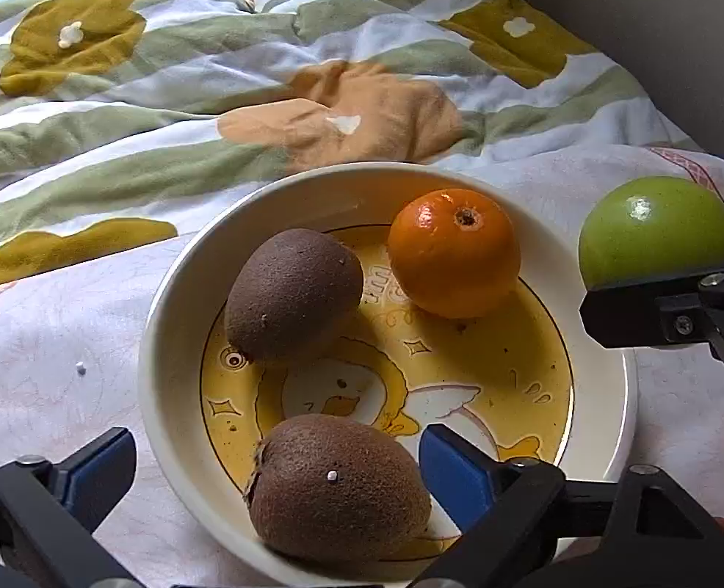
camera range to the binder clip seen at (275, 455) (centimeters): no binder clip visible
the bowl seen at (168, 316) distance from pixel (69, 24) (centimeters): 73.7
